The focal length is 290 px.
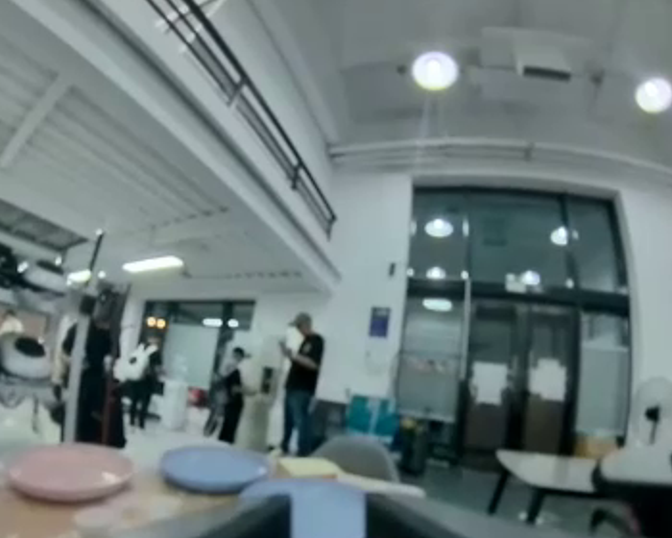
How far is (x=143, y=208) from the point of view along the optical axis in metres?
2.961

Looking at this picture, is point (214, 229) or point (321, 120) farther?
point (321, 120)

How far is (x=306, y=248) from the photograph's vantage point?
3526mm

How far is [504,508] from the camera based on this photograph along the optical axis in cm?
189.3

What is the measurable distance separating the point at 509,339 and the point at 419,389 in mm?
1519

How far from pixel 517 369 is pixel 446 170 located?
3243 mm

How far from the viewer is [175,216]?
10.359 feet

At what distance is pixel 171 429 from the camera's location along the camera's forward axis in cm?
375.8

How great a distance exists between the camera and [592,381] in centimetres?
314.2

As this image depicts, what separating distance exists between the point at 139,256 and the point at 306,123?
3.030m

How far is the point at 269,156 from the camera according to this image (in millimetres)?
3163

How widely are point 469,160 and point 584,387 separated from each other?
384.1 centimetres

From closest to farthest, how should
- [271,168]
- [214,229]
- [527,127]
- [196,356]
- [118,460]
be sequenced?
[118,460] → [271,168] → [214,229] → [527,127] → [196,356]

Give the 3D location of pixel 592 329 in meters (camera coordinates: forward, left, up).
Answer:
(3.446, -3.792, -0.638)

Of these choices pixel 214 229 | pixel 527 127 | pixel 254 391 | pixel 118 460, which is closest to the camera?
pixel 118 460

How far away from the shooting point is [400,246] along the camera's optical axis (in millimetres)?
4499

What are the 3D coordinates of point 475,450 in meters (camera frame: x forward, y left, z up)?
(3.185, -1.960, -2.353)

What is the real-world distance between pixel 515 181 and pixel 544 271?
1.511 meters

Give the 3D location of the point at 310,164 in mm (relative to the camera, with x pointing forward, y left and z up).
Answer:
(4430, 376, 1583)

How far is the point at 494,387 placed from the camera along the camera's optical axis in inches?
138.25

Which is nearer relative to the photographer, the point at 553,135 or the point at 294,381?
the point at 294,381

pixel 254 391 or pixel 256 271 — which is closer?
pixel 254 391

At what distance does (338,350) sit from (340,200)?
2584 millimetres
